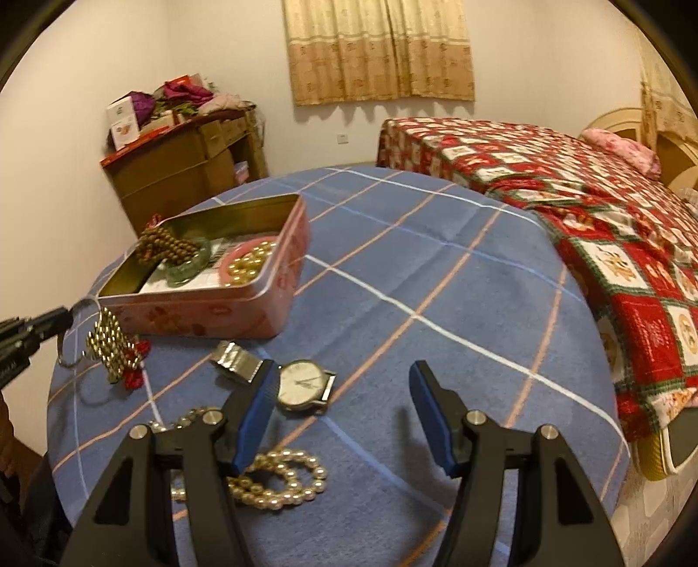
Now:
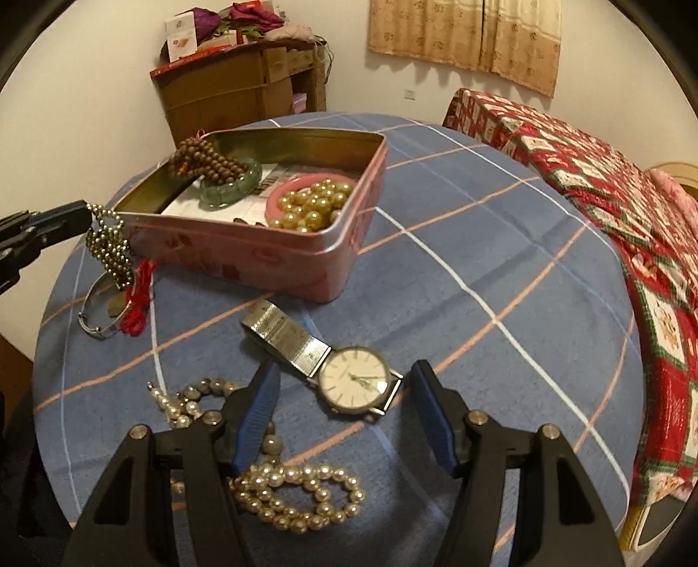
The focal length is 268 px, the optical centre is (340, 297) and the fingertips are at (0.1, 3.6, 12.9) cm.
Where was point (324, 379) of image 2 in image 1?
[277, 389]
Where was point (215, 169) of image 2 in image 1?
[174, 251]
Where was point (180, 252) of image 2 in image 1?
[157, 321]
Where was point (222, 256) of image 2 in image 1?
[189, 318]
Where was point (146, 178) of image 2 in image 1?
[119, 267]
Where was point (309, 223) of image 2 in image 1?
[249, 280]
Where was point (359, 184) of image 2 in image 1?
[278, 240]
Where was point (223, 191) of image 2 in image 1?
[183, 269]
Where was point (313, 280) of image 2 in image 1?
[257, 321]
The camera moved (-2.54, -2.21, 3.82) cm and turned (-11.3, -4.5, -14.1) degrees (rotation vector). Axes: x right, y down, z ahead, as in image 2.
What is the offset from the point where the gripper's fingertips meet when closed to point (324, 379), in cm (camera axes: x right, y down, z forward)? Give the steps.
Match in image 1: (277, 389)
Lens distortion: small
Corrected for the turn = (277, 389) rotated by (11.3, 4.5, 14.1) degrees = (288, 318)
Shift in y = 318 - 379 = -61 px
Pixels from centre = 318 - 297 = 21 px
Depth = (focal length * move down - pixels from centre * move ahead) / shift = (268 * (-2.21) - 21 * 3.82) / (-61) = (-592.28 - 80.22) / (-61) = -672.5 / (-61) = 11.0 cm
Right of the camera = (x - centre x) * depth / focal length = (324 - 340) * 11.0 / 268 = -0.7 cm
Down from the camera = (y - centre y) * depth / focal length = (379 - 297) * 11.0 / 268 = 3.4 cm
Offset = (right, down, depth) - fingertips = (-0.7, 3.4, 11.0) - (0.1, 3.6, 12.9) = (-0.8, -0.2, -1.9) cm
Is that point where the fingertips would close? yes
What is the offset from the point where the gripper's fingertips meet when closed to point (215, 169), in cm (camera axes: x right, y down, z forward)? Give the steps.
Match in image 1: (174, 251)
Lens distortion: too large to triangulate
Depth: about 20.3 cm
Right of the camera: about -11.3 cm
Down from the camera: about -11.6 cm
Offset = (right, down, depth) - fingertips = (-11.3, -11.6, 20.3) - (0.1, 3.6, 12.9) = (-11.4, -15.2, 7.4) cm
Is that point where the fingertips would close? no
